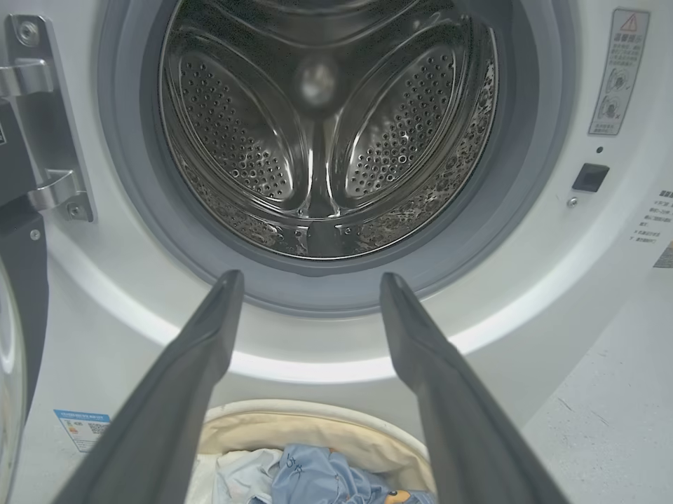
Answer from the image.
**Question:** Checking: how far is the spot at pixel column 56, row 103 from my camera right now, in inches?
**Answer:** About 8.2 in from the camera.

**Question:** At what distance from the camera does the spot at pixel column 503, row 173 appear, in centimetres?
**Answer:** About 28.2 cm.

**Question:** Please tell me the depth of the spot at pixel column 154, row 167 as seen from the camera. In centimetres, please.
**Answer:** Around 25.3 cm.

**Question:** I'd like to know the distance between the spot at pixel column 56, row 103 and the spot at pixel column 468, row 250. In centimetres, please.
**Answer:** roughly 32.8 cm

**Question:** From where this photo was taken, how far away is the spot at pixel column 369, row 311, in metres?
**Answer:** About 0.346 m.

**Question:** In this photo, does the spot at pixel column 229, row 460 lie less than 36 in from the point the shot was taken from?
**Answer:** yes

